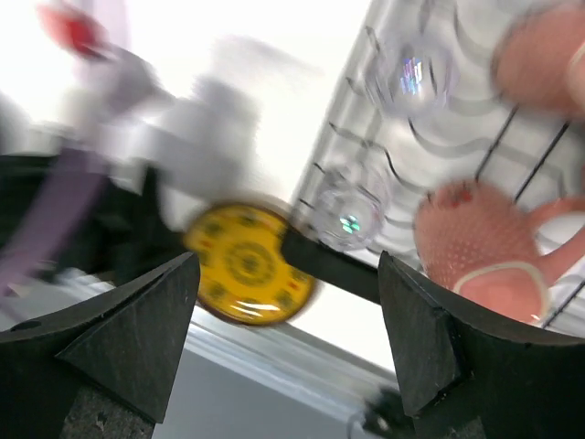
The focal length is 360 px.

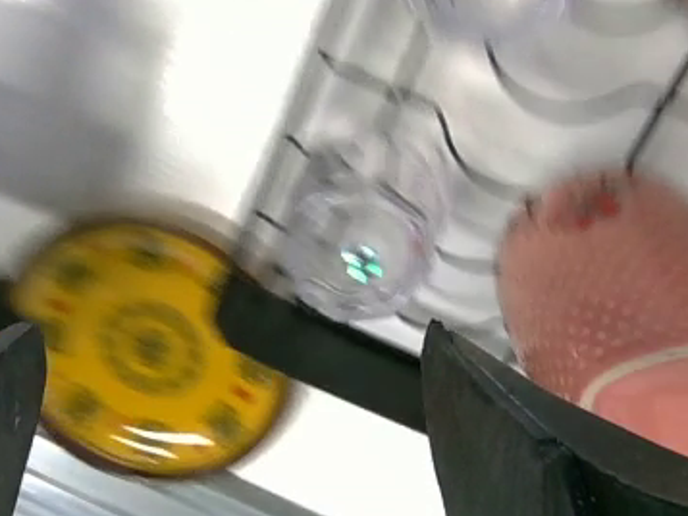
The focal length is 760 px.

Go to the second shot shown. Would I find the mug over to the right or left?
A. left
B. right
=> B
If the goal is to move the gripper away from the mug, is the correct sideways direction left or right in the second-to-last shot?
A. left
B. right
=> A
